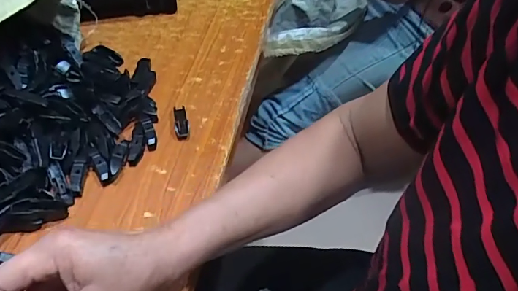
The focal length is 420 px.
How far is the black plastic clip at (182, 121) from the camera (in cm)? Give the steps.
Endpoints: (179, 107), (183, 140)
True span: about 4.0 cm
Apparent span = sqrt((183 - 179)^2 + (140 - 107)^2) = 33 px
Distance = focal length * true span / apparent span = 420 * 4.0 / 33 = 50.9 cm
